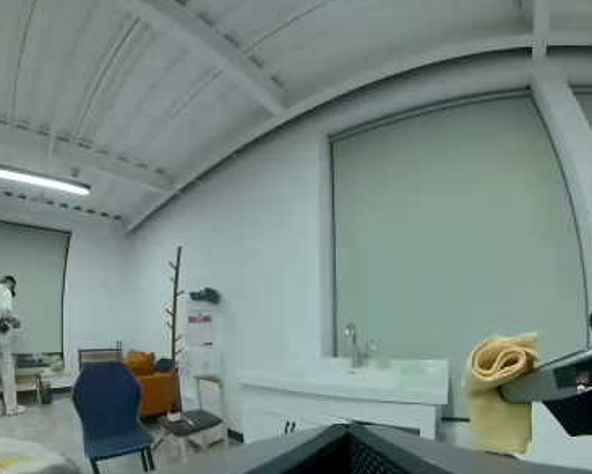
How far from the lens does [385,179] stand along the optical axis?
5.635 ft

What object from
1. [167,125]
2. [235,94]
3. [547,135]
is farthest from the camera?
[167,125]

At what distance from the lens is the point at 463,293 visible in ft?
3.833

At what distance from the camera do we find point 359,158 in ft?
6.268

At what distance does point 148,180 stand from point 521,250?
3794 mm

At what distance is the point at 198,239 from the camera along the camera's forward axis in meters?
2.729

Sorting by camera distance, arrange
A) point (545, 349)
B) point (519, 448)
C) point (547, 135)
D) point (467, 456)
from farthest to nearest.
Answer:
point (547, 135)
point (545, 349)
point (519, 448)
point (467, 456)

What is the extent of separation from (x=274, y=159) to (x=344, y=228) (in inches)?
37.87

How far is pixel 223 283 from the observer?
225.4 cm

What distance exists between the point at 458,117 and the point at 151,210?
13.033 ft

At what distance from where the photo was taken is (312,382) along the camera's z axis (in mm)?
892

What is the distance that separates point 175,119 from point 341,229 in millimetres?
1961

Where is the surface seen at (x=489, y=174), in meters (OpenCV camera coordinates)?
(1.170, -0.462, 1.281)

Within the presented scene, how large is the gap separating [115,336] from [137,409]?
3.144 m

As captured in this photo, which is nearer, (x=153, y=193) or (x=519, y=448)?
(x=519, y=448)

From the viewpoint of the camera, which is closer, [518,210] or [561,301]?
[561,301]

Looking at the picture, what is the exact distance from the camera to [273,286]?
1.860 metres

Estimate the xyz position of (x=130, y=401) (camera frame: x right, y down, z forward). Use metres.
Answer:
(-1.125, 0.967, 1.235)

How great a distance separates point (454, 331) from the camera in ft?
3.684

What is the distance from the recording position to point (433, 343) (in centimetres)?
117.4

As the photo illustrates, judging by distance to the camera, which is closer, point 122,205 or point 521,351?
point 521,351

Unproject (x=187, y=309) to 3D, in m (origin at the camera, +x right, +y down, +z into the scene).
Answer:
(-0.968, 0.589, 2.046)

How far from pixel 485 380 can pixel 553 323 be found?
1.365m
